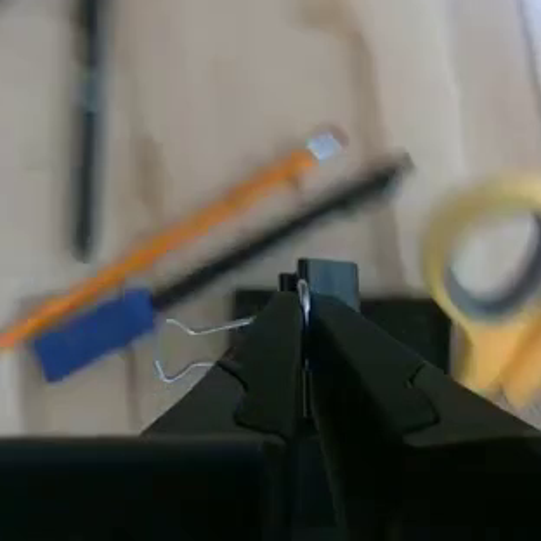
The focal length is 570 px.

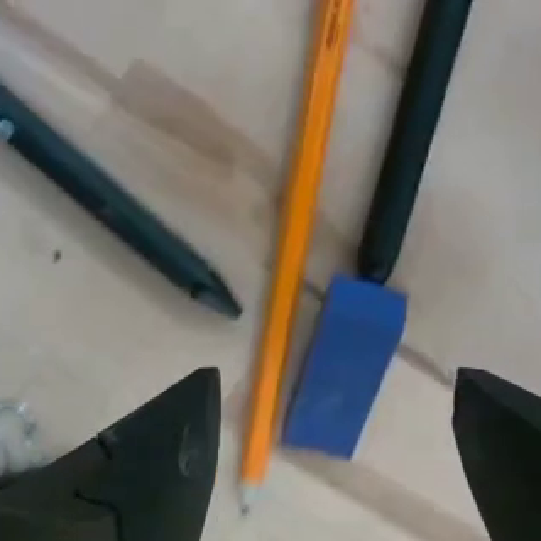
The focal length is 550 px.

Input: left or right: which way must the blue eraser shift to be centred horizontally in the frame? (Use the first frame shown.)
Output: right
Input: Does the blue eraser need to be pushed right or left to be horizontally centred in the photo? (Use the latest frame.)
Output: left
